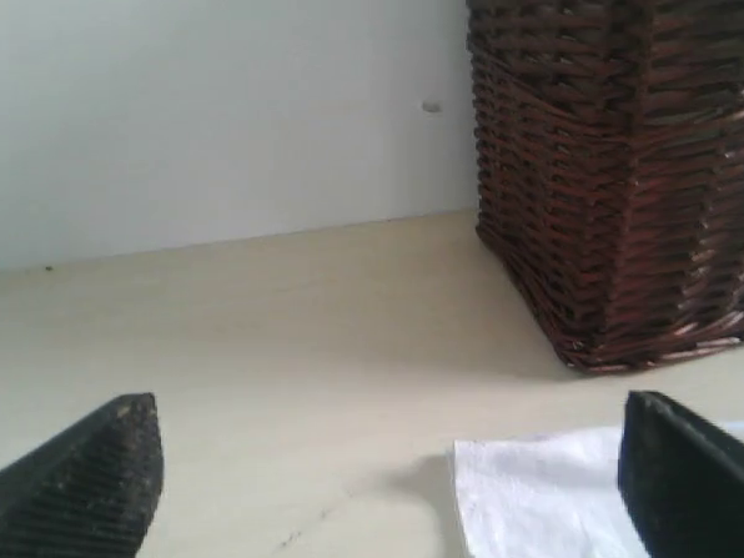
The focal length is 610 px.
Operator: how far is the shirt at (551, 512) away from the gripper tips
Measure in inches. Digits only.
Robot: 11.5
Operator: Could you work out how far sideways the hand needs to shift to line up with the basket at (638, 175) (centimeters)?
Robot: right: 14.4
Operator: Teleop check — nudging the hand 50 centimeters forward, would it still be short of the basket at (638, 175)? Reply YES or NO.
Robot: NO
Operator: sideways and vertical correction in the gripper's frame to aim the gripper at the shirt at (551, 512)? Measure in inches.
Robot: right: 3.8 and down: 7.6
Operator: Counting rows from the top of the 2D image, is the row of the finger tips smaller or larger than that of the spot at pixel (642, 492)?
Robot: smaller
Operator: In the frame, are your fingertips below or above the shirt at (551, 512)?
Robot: above
